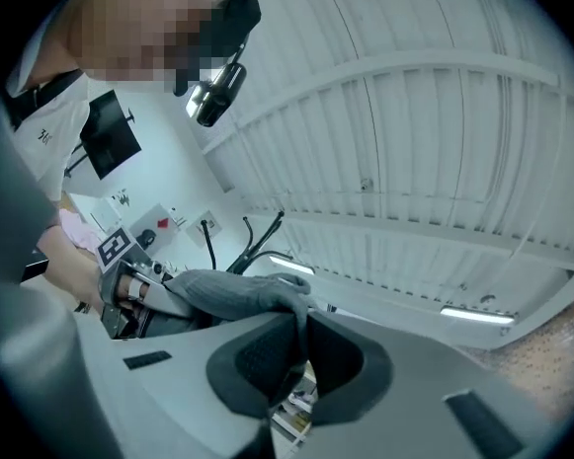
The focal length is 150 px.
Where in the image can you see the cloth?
(240,289)

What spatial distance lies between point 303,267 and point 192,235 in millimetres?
2162

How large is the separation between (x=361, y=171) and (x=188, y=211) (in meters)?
2.94

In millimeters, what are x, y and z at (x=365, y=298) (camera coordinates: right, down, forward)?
(1515, 1361, 2508)

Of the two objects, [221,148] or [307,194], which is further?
[221,148]

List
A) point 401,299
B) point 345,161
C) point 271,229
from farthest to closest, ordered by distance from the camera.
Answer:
point 401,299, point 345,161, point 271,229

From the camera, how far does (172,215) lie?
6.682 ft

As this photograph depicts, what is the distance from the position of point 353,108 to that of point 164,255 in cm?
332.1

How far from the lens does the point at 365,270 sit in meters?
2.26

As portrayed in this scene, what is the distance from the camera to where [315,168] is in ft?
5.41

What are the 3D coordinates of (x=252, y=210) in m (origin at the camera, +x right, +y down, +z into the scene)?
(-0.755, -0.409, 3.200)

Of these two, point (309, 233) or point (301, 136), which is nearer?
point (301, 136)

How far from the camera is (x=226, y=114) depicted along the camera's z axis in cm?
183.4

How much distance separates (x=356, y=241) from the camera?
1.99 m

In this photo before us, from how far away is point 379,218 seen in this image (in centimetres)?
151.8

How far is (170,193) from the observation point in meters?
2.31

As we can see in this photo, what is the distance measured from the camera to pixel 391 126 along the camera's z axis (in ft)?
2.95

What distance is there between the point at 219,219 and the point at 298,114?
7.893 ft
